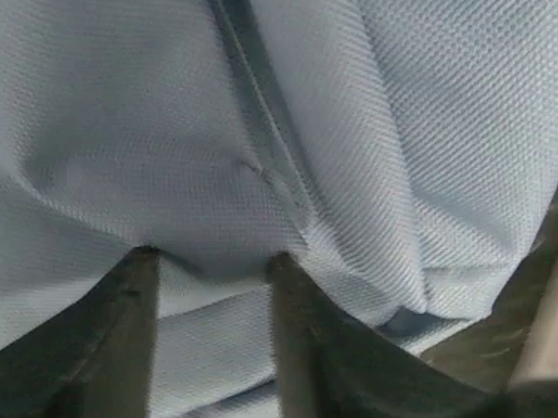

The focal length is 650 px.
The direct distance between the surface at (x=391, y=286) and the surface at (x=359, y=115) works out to 0.042m.
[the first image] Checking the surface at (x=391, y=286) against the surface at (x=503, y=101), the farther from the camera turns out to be the surface at (x=391, y=286).
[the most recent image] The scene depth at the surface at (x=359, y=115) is 0.119m.
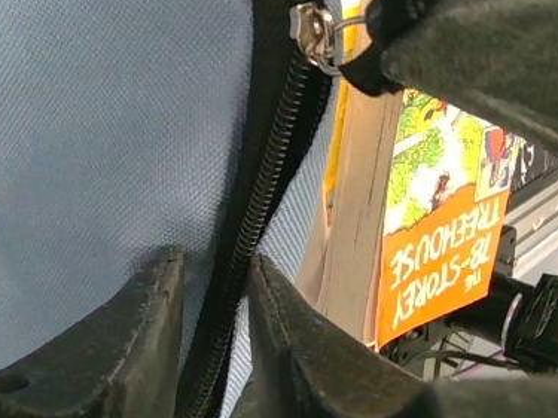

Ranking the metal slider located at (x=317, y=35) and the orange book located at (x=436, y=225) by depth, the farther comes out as the orange book.
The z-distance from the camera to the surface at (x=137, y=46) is 0.144m.
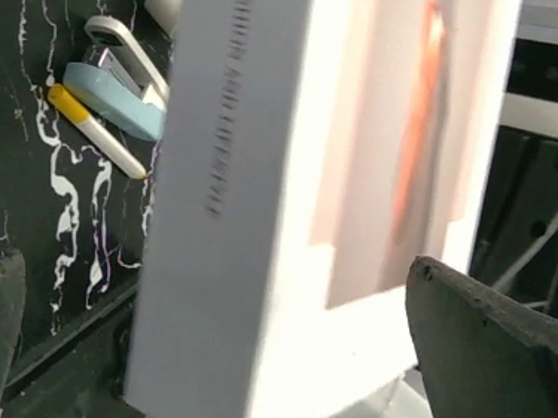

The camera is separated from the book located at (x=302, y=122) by 0.150m.
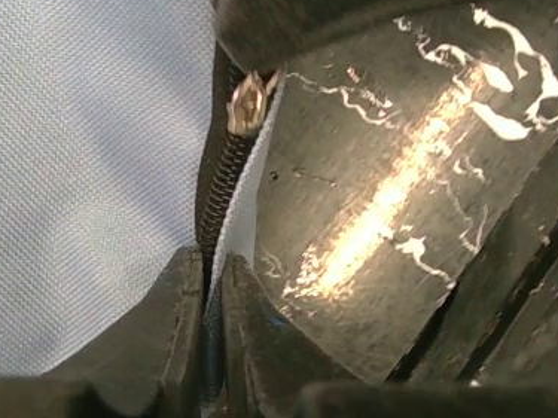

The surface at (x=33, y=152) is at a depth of 0.153m.
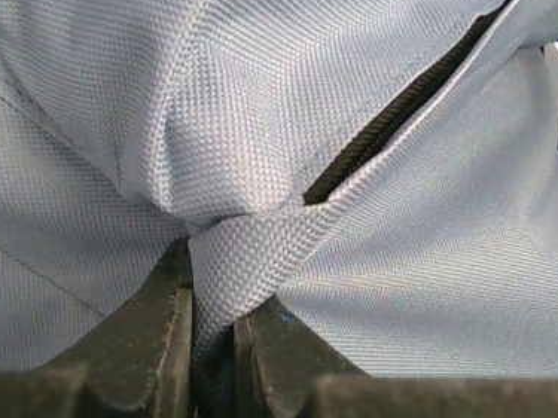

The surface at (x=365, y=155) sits 0.148m from the camera.
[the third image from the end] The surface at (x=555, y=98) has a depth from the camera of 0.325m.
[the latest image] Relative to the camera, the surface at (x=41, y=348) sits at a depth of 0.169m.
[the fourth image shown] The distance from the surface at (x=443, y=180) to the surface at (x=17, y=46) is 0.184m.
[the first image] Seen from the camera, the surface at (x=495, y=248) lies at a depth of 0.143m.
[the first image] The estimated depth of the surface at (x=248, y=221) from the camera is 0.146m.
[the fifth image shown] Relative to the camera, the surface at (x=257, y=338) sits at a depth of 0.092m.
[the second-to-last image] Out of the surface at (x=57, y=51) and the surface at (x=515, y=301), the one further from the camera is the surface at (x=515, y=301).
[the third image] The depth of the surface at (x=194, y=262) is 0.161m.
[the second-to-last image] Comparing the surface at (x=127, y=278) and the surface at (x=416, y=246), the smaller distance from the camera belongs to the surface at (x=127, y=278).
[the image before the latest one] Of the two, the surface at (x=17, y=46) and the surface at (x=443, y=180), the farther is the surface at (x=443, y=180).
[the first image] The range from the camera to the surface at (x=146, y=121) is 0.138m.
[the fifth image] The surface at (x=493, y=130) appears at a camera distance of 0.219m.
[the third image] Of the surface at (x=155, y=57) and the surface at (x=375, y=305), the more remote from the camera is the surface at (x=155, y=57).
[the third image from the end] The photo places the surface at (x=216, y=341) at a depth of 0.161m.
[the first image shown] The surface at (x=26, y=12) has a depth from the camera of 0.120m.
